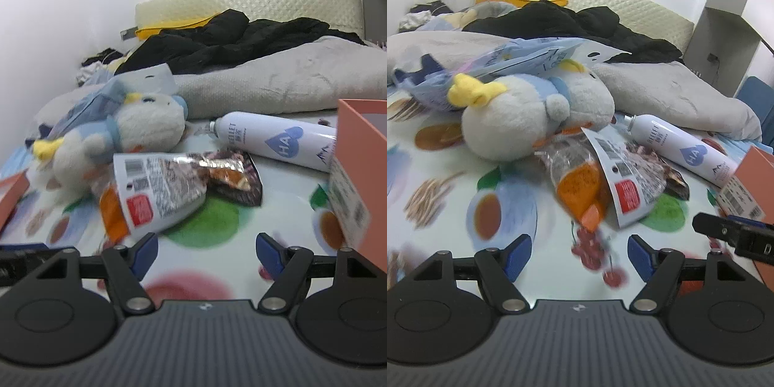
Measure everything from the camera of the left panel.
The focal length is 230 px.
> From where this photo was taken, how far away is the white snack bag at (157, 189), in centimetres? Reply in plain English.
The white snack bag at (157, 189) appears at a camera distance of 25.1 cm.
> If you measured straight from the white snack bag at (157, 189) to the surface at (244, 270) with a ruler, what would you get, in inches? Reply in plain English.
The segment joining the white snack bag at (157, 189) and the surface at (244, 270) has a length of 5.0 in.
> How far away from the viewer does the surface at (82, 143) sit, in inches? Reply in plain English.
Along the camera's viewing axis, the surface at (82, 143) is 11.1 in out.
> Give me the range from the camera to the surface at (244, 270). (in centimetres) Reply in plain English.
The range from the camera to the surface at (244, 270) is 19.2 cm.
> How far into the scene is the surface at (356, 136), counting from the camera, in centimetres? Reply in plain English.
Seen from the camera, the surface at (356, 136) lies at a depth of 14.2 cm.
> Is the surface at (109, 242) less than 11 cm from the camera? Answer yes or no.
no
